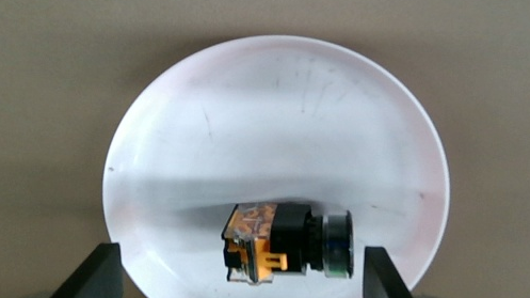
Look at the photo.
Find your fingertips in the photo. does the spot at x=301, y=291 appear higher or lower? lower
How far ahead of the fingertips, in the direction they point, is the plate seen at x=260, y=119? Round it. 0.07 meters
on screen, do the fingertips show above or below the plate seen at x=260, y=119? below
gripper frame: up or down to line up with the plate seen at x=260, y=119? up
